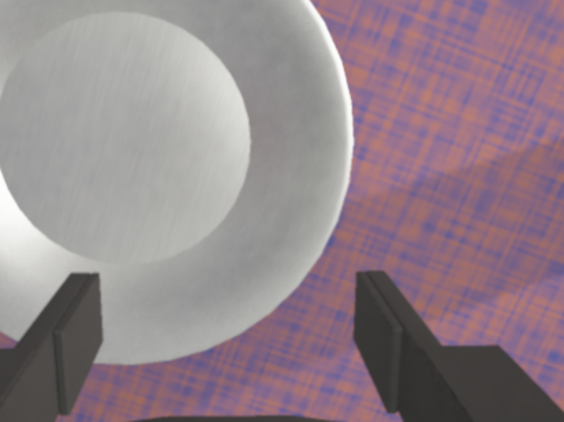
Ignoring left-right and up-down, how far ahead of the fingers along the tool axis is the plate at pixel (115, 122), in millimetres? Leave out the unit.
98
What's the image-vertical offset of the plate at pixel (115, 122) from the gripper's line in the wrist camera, in millimetres? Leave out the unit. Positive means up.
44
How big is the gap between the gripper tips and point (36, 129), in millimetres? Leave out the unit.
136
How far to the left or right of where the gripper is pointing is the plate at pixel (115, 122), in millimetres? Leave out the unit. Count right as positive.
-51
